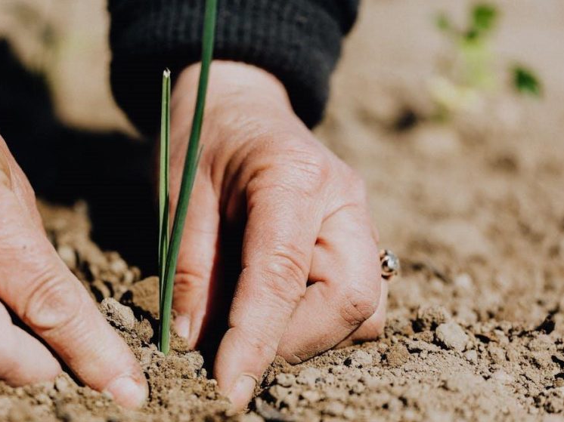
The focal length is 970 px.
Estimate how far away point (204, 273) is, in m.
0.36
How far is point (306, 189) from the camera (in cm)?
34.9
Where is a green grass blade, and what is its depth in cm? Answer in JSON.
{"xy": [164, 177], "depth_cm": 31.6}
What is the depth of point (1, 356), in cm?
29.3
